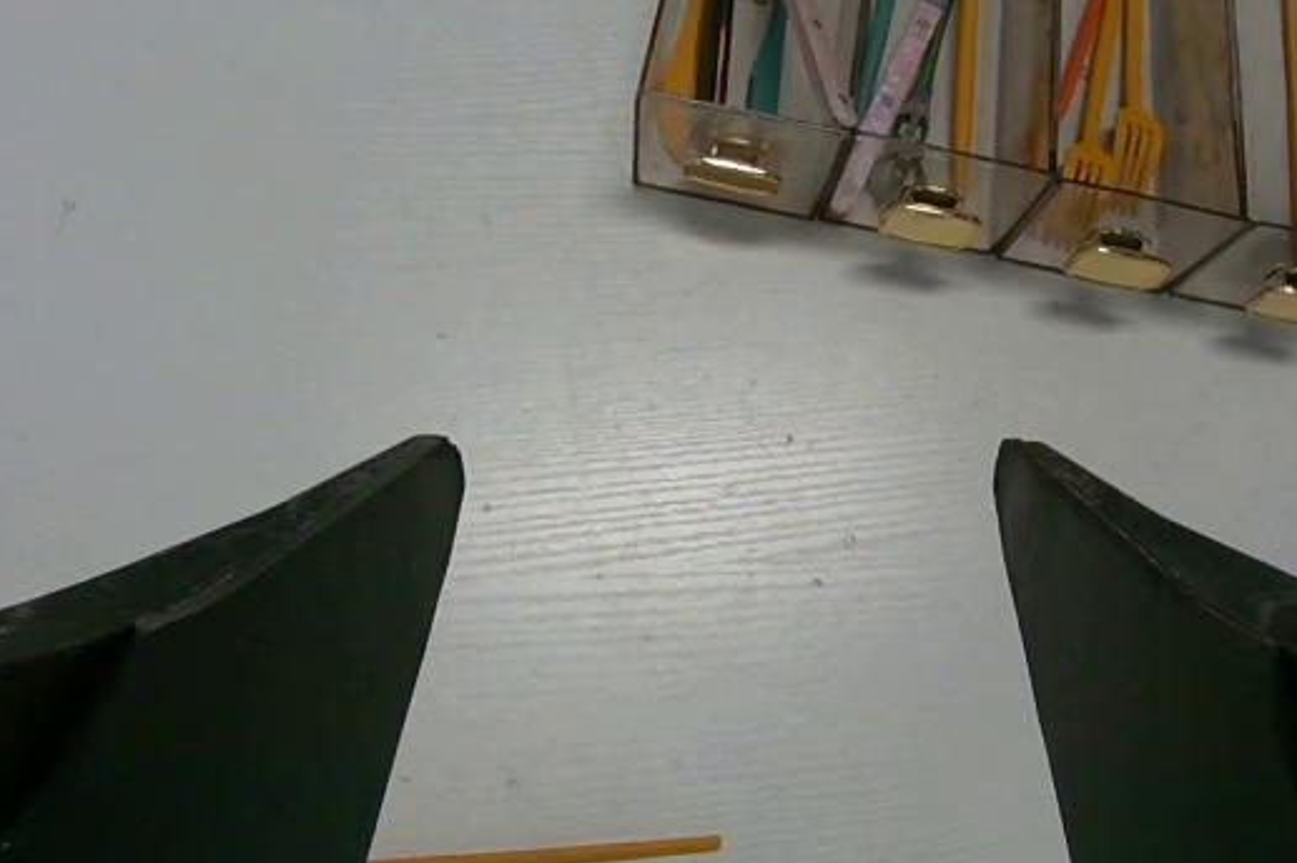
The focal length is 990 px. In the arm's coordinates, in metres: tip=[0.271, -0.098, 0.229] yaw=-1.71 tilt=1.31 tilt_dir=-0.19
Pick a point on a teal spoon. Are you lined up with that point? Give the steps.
Teal spoon: pixel (763, 89)
Spot straight below the gripper: (636, 648)
Error right in the image ≈ 0.043 m
Error up in the image ≈ 0.236 m
Image right, in the arm's axes = (cos(yaw), sin(yaw)) = (cos(-1.71), sin(-1.71)) = (-0.139, -0.990)
Image up, in the arm's axes = (-sin(yaw), cos(yaw)) = (0.990, -0.139)
Move = error right × image right + error up × image up = 0.043 × (-0.139, -0.990) + 0.236 × (0.990, -0.139) = (0.228, -0.075) m
Goal = tip + move = (0.271, -0.098) + (0.228, -0.075) = (0.499, -0.173) m
Distance to move = √(0.228² + (-0.075)²) = 0.240 m
Lined up (within 0.02 m)? 0.240 ≥ 0.02, so no
